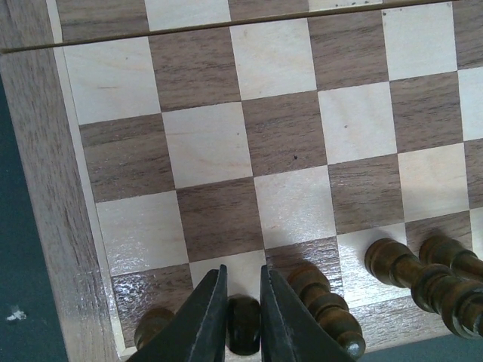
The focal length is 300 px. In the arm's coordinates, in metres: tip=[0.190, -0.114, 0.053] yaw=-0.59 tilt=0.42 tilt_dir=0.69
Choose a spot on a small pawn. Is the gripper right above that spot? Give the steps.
Small pawn: at (438, 292)
Going straight down, the gripper lands at: (244, 285)
Gap right in the image ≈ 0.057 m
Gap up in the image ≈ 0.001 m
Image right, in the arm's axes = (cos(yaw), sin(yaw)) = (cos(-0.59), sin(-0.59)) = (0.831, -0.556)
Image up, in the arm's axes = (-sin(yaw), cos(yaw)) = (0.556, 0.831)
Move = gap right · image right + gap up · image up = 0.057 · (0.831, -0.556) + 0.001 · (0.556, 0.831) = (0.048, -0.031) m
Target = tip + move = (0.190, -0.114) + (0.048, -0.031) = (0.238, -0.145) m
Length of the move = √(0.048² + (-0.031)²) = 0.057 m
Lined up (within 0.02 m)? 0.057 ≥ 0.02, so no
